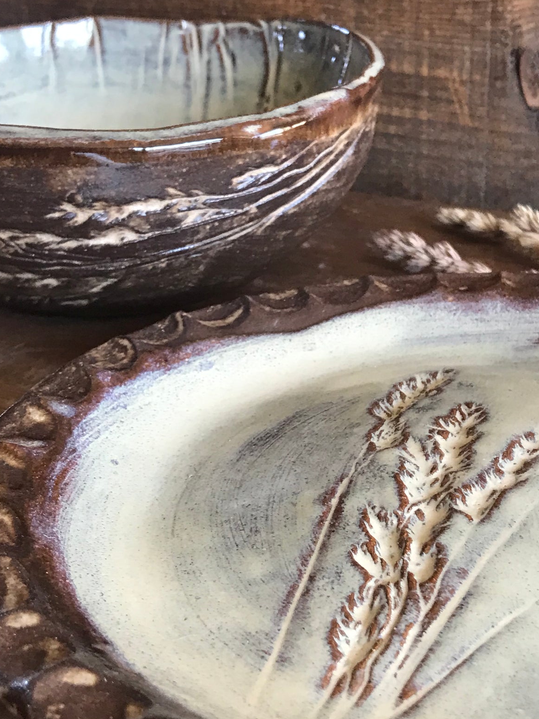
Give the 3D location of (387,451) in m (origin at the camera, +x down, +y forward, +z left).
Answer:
(0.04, 0.38, -0.06)

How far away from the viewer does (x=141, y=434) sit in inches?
15.8

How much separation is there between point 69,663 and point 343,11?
2.38 feet

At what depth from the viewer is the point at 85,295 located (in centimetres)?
52

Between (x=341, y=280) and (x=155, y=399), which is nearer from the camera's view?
(x=155, y=399)

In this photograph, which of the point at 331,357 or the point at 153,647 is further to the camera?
the point at 331,357

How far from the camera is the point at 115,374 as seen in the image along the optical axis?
423 millimetres

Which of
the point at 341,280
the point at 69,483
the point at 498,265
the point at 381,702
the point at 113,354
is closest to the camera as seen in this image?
the point at 381,702

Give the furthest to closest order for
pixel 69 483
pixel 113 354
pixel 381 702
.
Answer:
pixel 113 354, pixel 69 483, pixel 381 702

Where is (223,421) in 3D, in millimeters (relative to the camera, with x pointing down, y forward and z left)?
(32, 421, 24)

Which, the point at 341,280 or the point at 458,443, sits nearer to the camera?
the point at 458,443

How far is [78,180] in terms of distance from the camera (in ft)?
1.45

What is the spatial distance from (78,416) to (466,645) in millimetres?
211

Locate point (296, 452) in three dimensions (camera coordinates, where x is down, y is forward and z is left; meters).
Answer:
(0.05, 0.39, -0.01)

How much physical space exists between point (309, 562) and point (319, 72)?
506 mm

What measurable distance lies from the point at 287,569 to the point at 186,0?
0.75 m

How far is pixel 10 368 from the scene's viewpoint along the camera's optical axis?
0.54 metres

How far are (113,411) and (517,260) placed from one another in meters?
0.40

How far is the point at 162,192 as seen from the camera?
46 cm

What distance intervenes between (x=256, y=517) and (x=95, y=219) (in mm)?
207

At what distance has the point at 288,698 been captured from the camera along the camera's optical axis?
0.88 ft

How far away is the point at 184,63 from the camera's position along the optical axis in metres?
0.76

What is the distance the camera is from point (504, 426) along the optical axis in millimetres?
392
